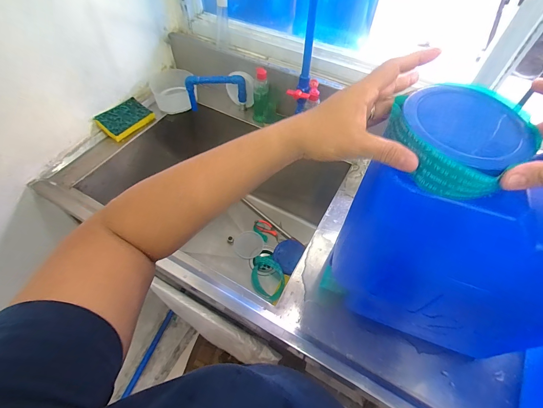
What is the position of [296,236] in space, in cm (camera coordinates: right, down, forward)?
(9.9, 12.5, 111.1)

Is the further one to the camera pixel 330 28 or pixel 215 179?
pixel 330 28

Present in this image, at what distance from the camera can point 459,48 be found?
6.952 ft

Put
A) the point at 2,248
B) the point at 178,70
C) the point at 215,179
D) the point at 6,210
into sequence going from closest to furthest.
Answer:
1. the point at 215,179
2. the point at 2,248
3. the point at 6,210
4. the point at 178,70

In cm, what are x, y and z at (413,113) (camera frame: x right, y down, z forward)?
(13.7, -8.8, 27.4)

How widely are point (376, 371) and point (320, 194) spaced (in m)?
0.83

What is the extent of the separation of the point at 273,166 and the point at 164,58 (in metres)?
0.88

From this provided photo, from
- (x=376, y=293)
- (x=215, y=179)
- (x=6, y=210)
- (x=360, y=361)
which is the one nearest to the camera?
(x=215, y=179)

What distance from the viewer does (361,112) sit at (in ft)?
0.90

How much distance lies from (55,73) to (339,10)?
0.80 meters

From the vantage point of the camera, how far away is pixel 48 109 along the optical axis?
72.1 centimetres

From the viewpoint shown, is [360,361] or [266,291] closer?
[360,361]

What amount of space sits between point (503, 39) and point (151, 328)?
1470mm

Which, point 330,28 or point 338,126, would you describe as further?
point 330,28

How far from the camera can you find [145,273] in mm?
276

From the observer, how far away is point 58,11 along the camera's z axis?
63.9 cm

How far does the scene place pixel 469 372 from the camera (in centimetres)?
52.4

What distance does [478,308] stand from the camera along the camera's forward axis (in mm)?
359

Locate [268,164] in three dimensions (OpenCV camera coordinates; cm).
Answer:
(-0.3, -4.2, 29.8)

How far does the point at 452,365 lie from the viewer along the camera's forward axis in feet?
1.73

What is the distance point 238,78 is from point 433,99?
679mm

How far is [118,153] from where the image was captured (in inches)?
31.89

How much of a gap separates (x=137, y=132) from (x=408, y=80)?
30.28 inches
